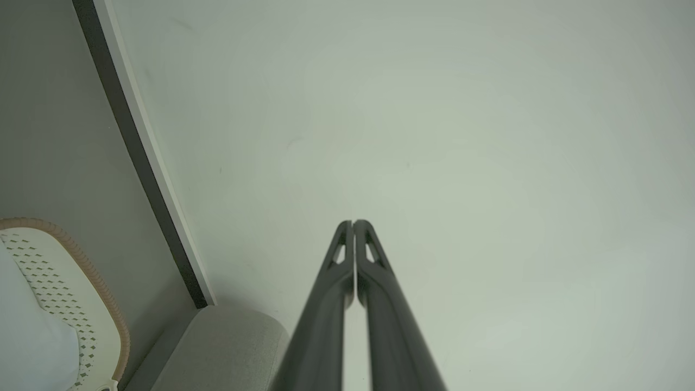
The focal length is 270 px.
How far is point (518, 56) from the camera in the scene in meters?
0.465

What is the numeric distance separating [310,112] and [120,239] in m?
0.496

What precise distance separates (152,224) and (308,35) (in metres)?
0.578

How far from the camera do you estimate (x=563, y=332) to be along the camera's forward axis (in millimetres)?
837

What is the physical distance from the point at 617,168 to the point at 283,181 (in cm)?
74.0

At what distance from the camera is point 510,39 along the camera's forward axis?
0.453m

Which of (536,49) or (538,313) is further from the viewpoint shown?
(538,313)

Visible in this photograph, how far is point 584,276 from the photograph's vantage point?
714mm

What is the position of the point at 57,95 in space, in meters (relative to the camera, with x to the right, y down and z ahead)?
(-0.496, -0.191, 0.421)

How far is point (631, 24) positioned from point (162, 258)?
1.119 m

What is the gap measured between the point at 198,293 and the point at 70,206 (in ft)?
1.453

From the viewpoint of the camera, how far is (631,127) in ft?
1.680

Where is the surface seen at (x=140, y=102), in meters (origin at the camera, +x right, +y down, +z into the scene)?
(-0.419, -0.212, 0.519)

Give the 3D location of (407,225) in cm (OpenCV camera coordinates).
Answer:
(14.8, 4.6, 66.2)

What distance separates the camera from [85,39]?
45.8 cm

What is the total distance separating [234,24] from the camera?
450 mm

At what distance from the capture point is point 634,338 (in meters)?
0.842

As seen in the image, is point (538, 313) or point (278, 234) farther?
point (538, 313)

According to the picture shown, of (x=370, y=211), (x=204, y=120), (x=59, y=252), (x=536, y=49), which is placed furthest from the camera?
(x=370, y=211)

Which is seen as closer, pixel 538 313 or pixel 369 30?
pixel 369 30

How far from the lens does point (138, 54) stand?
47.6 centimetres

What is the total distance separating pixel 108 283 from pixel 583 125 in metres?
1.030

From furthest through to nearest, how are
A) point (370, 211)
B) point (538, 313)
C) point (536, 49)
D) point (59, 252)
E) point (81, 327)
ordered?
1. point (538, 313)
2. point (370, 211)
3. point (536, 49)
4. point (81, 327)
5. point (59, 252)
